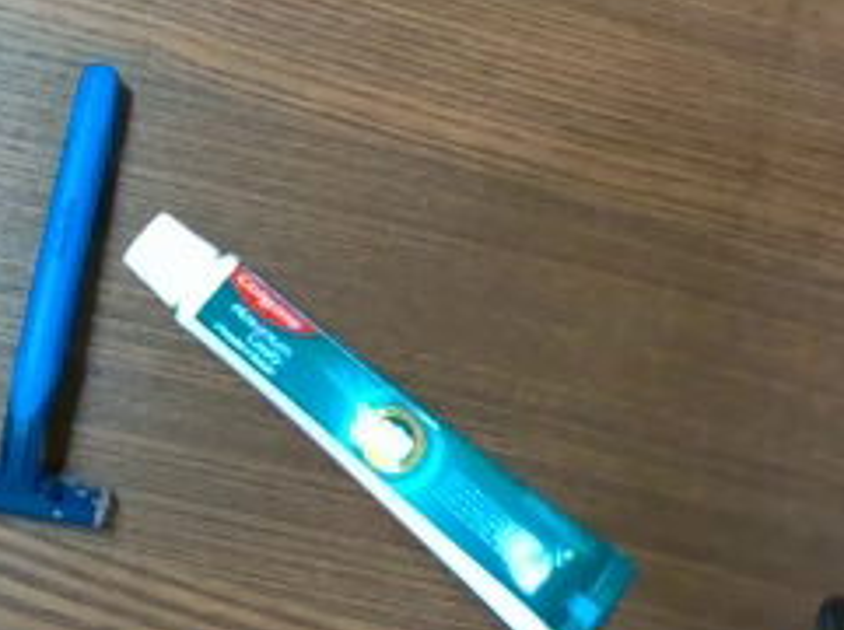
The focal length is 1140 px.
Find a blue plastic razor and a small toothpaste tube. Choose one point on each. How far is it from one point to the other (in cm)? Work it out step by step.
Blue plastic razor: at (15, 488), depth ≈ 26.7 cm
Small toothpaste tube: at (544, 568), depth ≈ 26.9 cm
Gap in the image plane ≈ 12.6 cm
Depth gap = 26.9 − 26.7 = 0.2 cm
Straight-line distance = √(gap in the image plane² + depth gap²) = √(12.6² + 0.2²) = 12.6 cm
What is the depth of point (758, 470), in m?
0.283
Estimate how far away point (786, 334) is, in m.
0.289
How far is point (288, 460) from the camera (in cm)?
28.1
